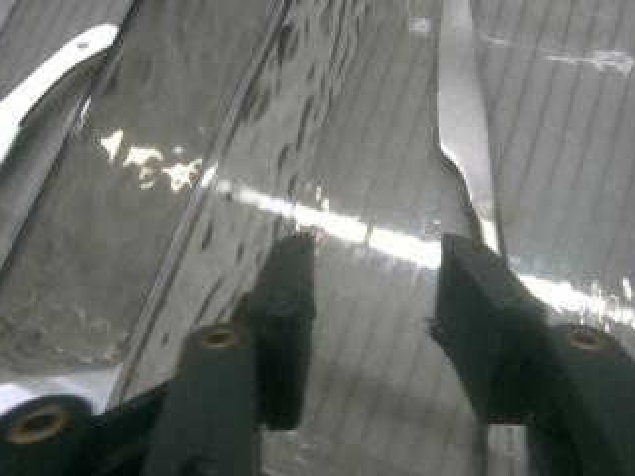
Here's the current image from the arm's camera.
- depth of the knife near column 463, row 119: 7.3 in
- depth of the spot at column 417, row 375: 6.7 in
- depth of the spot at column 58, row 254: 5.5 in
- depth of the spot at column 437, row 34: 7.9 in
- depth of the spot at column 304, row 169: 7.4 in
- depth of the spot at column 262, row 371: 3.0 in
